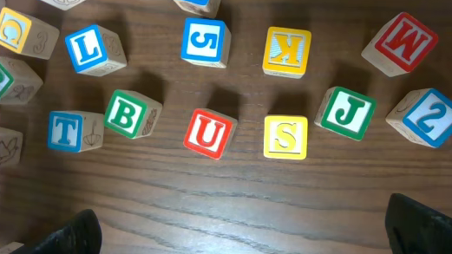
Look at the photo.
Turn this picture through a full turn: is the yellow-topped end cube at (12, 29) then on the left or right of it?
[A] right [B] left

B

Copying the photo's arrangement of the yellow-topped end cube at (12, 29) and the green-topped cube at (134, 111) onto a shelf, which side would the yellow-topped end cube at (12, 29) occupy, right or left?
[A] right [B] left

B

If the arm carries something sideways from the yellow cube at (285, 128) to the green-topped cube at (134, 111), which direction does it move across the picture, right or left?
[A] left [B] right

A

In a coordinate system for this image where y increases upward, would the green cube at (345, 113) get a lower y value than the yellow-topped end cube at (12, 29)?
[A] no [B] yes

B

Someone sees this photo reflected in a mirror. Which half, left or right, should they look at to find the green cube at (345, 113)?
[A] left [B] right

A

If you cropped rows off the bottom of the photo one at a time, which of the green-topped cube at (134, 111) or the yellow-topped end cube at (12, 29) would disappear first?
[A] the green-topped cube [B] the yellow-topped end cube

A

